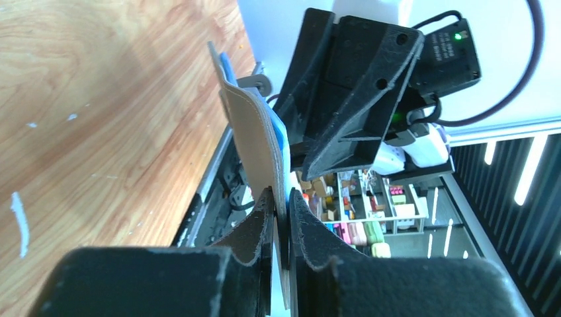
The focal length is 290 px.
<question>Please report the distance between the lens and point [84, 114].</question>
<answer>~0.192 m.</answer>
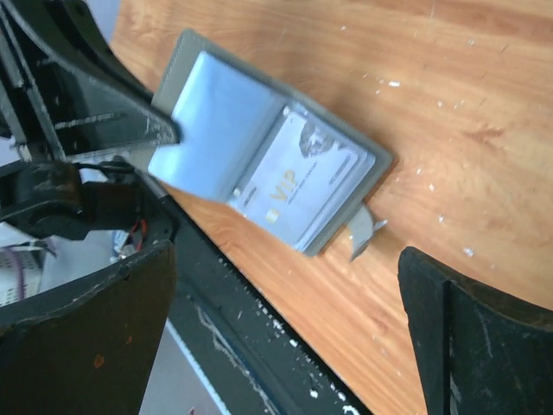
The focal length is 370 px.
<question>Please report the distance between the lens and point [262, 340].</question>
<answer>~0.346 m.</answer>
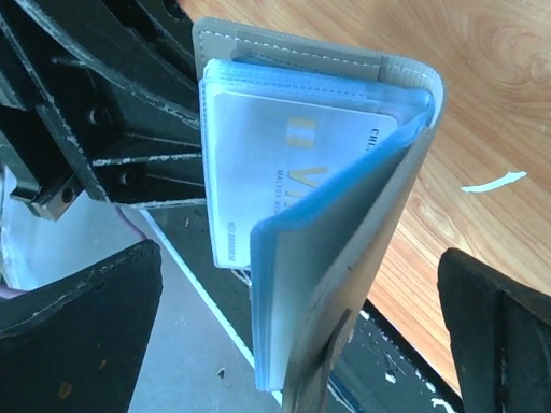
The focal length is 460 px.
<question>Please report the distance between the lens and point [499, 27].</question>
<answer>~0.208 m.</answer>
